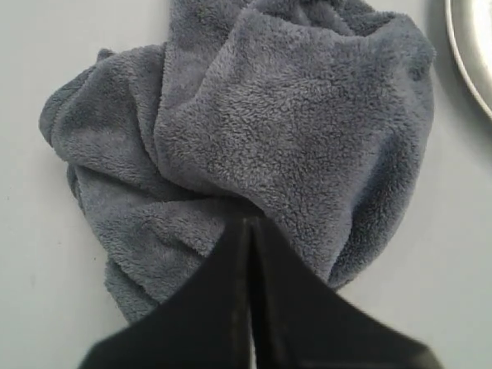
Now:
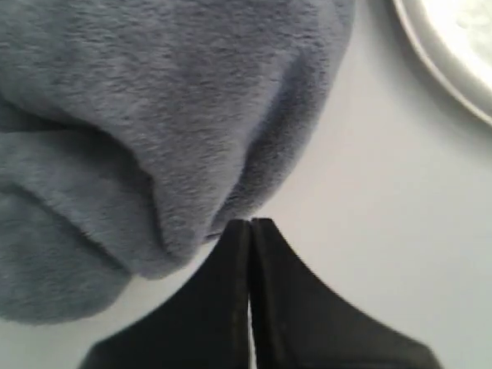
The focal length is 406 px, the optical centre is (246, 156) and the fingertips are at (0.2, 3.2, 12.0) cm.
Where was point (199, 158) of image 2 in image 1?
[319, 214]
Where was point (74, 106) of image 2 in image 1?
[221, 179]
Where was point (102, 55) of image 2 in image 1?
[242, 142]
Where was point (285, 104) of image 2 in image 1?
[383, 173]
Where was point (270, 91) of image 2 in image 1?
[371, 162]
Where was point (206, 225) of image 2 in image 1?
[327, 273]
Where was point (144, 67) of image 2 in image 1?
[273, 148]
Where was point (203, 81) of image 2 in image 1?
[319, 156]
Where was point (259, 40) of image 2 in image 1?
[359, 125]
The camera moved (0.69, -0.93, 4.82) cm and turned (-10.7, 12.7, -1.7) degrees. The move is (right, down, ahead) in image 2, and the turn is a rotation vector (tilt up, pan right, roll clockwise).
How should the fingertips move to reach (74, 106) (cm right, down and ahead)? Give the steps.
In image 1: (221, 179)
Lens distortion: small
Corrected for the turn = (221, 179) rotated by (10.7, -12.7, 1.7) degrees = (128, 100)
Disparity in x = 128 - 74 = 54 px
Pixels from centre = 128 - 246 = -118 px
Depth = (focal length · move right - pixels from centre · move ahead) / disparity = (406 · 0.69 - (-118) · 4.82) / 54 = (280.14 - (-568.76)) / 54 = 848.9 / 54 = 15.7 cm
Right of the camera = (x - centre x) · depth / focal length = (74 - 246) · 15.7 / 406 = -6.7 cm
Down from the camera = (y - centre y) · depth / focal length = (106 - 156) · 15.7 / 406 = -1.9 cm
From the fingertips = (right, down, depth) - fingertips = (-6.7, -1.9, 15.7) - (0.2, 3.2, 12.0) = (-6.9, -5.1, 3.7) cm
Is that point where the fingertips would close? no
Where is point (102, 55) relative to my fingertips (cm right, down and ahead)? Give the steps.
In image 1: (242, 142)
Lens distortion: small
Corrected for the turn = (242, 142) rotated by (10.7, -12.7, 1.7) degrees = (150, 61)
Disparity in x = 150 - 102 = 48 px
Pixels from centre = 150 - 246 = -96 px
Depth = (focal length · move right - pixels from centre · move ahead) / disparity = (406 · 0.69 - (-96) · 4.82) / 48 = (280.14 - (-462.72)) / 48 = 742.86 / 48 = 15.5 cm
Right of the camera = (x - centre x) · depth / focal length = (102 - 246) · 15.5 / 406 = -5.5 cm
Down from the camera = (y - centre y) · depth / focal length = (55 - 156) · 15.5 / 406 = -3.9 cm
From the fingertips = (right, down, depth) - fingertips = (-5.5, -3.9, 15.5) - (0.2, 3.2, 12.0) = (-5.7, -7.1, 3.5) cm
Is that point where the fingertips would close? no
